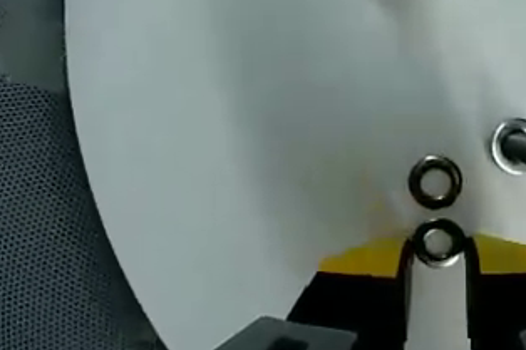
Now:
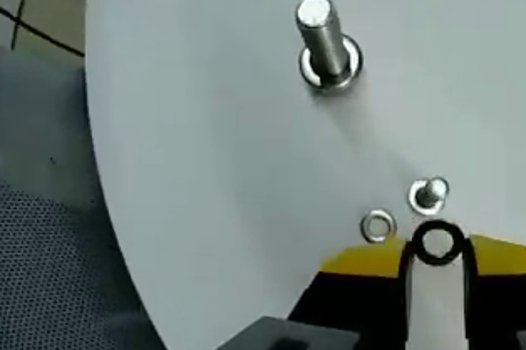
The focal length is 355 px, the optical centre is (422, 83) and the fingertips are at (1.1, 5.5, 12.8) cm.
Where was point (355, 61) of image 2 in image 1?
out of view
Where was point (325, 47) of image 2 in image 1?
out of view
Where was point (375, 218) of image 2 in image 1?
[432, 168]
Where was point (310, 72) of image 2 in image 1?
out of view
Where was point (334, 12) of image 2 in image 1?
out of view
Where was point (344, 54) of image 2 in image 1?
out of view
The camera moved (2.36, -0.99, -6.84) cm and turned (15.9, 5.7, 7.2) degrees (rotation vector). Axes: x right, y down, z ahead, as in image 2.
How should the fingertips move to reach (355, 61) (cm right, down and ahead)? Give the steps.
Match in image 1: out of view, so can't triangulate
Depth ~ 20.3 cm
Right of the camera = (x - centre x) * depth / focal length = (355 - 422) * 20.3 / 355 = -3.8 cm
Down from the camera = (y - centre y) * depth / focal length = (61 - 83) * 20.3 / 355 = -1.3 cm
From the fingertips = (right, down, depth) - fingertips = (-3.8, -1.3, 20.3) - (1.1, 5.5, 12.8) = (-4.9, -6.8, 7.5) cm
Would closing now pinch that exact spot? no
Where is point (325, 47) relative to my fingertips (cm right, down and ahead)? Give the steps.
Match in image 1: out of view, so can't triangulate
Depth ~ 16.9 cm
Right of the camera = (x - centre x) * depth / focal length = (325 - 422) * 16.9 / 355 = -4.6 cm
Down from the camera = (y - centre y) * depth / focal length = (47 - 83) * 16.9 / 355 = -1.7 cm
From the fingertips = (right, down, depth) - fingertips = (-4.6, -1.7, 16.9) - (1.1, 5.5, 12.8) = (-5.7, -7.2, 4.1) cm
Would closing now pinch that exact spot? no
